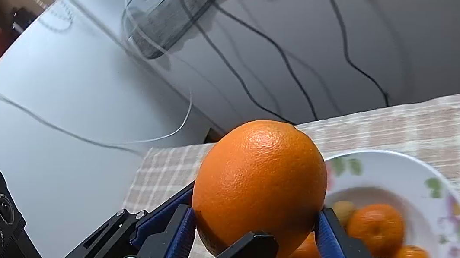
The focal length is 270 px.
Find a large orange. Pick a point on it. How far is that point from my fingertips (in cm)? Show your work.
Where the fingertips would meet: pixel (254, 218), depth ~ 12.9 cm
Large orange: pixel (263, 177), depth ~ 10.6 cm
Forward = object depth - fingertip depth = 10.6 - 12.9 = -2.3 cm
Right of the fingertips ~ 0.3 cm
Down from the fingertips ~ -2.4 cm
Distance = sqrt(forward**2 + right**2 + down**2) = sqrt((-2.3)**2 + 0.3**2 + (-2.4)**2) = 3.3 cm
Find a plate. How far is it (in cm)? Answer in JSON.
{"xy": [362, 177], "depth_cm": 18.9}
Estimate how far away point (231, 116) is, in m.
0.66
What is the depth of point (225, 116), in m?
0.67
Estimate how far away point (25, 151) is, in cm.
36.1
